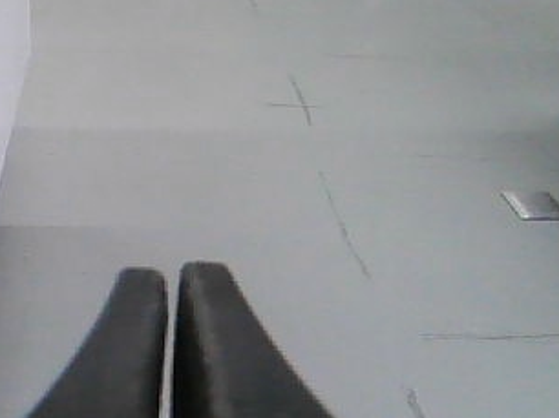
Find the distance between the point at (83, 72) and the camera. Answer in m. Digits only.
2.64
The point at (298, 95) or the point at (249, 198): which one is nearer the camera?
point at (249, 198)
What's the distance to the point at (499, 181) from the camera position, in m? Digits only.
2.29
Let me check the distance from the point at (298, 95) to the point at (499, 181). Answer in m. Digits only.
0.64
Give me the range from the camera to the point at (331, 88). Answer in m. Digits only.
2.70
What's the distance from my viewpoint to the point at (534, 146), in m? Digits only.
2.48
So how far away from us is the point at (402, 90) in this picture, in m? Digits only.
2.74
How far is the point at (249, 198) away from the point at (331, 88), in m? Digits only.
0.73
